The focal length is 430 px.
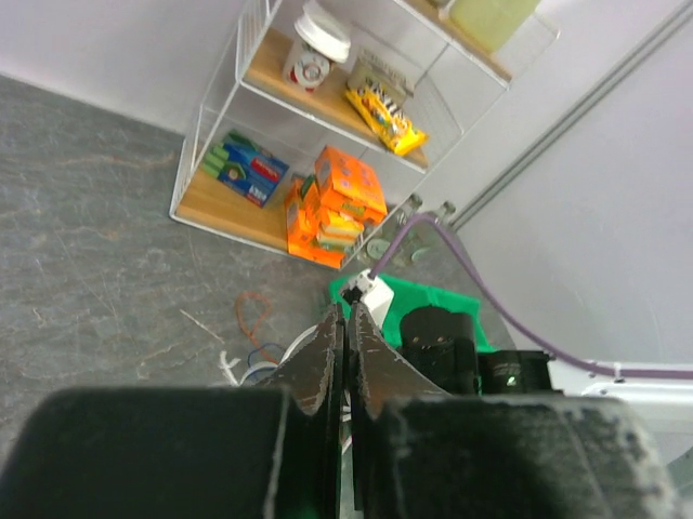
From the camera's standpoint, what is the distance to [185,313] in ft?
1.768

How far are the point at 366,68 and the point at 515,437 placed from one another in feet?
2.150

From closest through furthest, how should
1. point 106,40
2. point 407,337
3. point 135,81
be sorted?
1. point 407,337
2. point 106,40
3. point 135,81

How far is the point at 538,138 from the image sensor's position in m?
1.046

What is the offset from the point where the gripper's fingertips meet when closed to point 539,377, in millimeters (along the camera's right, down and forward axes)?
(180, 93, 253)

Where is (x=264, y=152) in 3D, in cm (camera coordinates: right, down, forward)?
(-15.1, -18.4, 72.3)

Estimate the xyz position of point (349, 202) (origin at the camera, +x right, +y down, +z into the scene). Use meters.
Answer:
(-0.006, -0.091, 0.666)

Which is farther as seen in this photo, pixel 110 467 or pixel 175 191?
pixel 175 191

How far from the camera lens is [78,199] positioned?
550mm

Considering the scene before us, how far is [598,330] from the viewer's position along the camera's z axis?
884 mm

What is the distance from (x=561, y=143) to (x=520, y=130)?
109mm

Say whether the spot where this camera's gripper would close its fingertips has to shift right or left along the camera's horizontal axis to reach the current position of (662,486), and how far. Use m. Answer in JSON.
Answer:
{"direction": "right", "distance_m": 0.024}

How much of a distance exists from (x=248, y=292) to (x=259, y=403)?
60.3cm

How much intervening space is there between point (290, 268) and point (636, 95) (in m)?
0.831

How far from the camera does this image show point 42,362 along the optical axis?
41.4cm

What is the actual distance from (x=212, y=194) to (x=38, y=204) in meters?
0.236

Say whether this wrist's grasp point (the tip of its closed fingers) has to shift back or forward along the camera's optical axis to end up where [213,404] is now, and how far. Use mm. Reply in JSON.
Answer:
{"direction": "back", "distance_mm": 116}

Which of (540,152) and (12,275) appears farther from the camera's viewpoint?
(540,152)

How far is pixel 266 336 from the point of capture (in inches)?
23.21

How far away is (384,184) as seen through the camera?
3.413 ft

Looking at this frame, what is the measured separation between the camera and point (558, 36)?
2.570 ft

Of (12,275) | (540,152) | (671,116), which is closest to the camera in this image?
(12,275)

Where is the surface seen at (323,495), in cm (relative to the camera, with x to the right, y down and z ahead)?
(-0.5, 3.5, 6.3)

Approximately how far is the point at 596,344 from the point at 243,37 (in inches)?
34.20

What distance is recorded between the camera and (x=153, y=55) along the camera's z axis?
66.1 centimetres

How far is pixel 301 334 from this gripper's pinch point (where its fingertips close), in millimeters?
491

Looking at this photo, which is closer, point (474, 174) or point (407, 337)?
point (407, 337)
